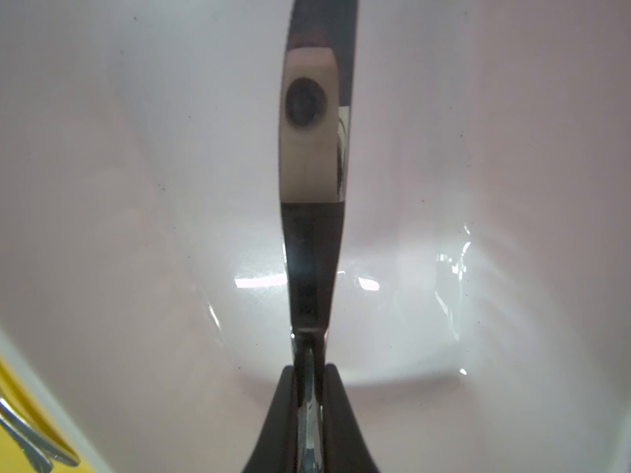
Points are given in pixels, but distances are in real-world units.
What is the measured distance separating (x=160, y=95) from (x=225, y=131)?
1.08 inches

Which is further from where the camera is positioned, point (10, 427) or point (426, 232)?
point (10, 427)

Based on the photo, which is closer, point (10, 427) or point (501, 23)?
point (501, 23)

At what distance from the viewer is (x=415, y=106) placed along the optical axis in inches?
4.07

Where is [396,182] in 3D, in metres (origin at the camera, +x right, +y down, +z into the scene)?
(0.035, -0.022, 0.115)

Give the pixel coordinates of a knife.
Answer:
[313, 164]

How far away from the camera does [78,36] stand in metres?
0.09

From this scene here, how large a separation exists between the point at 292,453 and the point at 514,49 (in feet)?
0.45

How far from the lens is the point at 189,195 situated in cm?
11.8

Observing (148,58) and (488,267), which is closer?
(148,58)

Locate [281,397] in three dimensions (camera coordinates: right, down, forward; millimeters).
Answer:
(-10, 43, 77)

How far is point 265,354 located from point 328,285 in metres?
0.10

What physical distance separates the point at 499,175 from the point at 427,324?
7.7cm

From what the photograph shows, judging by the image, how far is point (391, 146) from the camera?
10.9 centimetres

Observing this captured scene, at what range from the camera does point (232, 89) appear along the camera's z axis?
101 millimetres

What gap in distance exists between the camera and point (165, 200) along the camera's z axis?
0.12 metres

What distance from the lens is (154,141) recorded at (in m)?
0.11

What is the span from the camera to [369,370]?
0.16 meters
